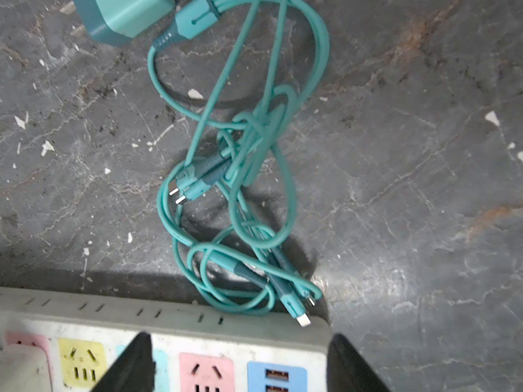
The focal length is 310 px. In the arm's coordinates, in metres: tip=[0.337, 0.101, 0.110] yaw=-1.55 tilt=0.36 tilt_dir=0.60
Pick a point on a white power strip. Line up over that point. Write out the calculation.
White power strip: at (240, 379)
Spot straight below the gripper: (267, 239)
Error right in the picture ≈ -0.014 m
Error up in the picture ≈ -0.079 m
Picture right, in the arm's axes = (cos(yaw), sin(yaw)) = (cos(-1.55), sin(-1.55)) = (0.021, -1.000)
Picture up, in the arm's axes = (-sin(yaw), cos(yaw)) = (1.000, 0.021)
Move = error right × picture right + error up × picture up = -0.014 × (0.021, -1.000) + (-0.079) × (1.000, 0.021) = (-0.079, 0.012) m
Goal = tip + move = (0.337, 0.101) + (-0.079, 0.012) = (0.258, 0.113) m
Length of the move = √((-0.079)² + 0.012²) = 0.080 m
Lined up to begin with (within 0.02 m)? 0.080 ≥ 0.02, so no
